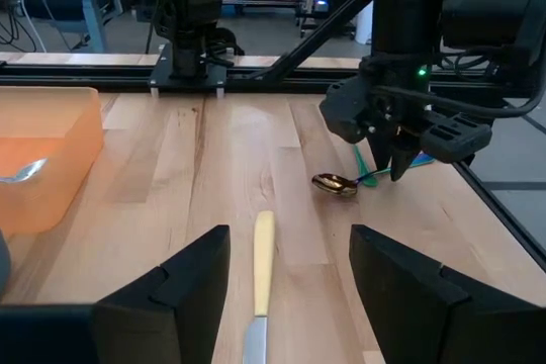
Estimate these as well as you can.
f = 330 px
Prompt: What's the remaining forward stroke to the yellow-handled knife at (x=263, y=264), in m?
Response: The yellow-handled knife at (x=263, y=264): 0.150 m.

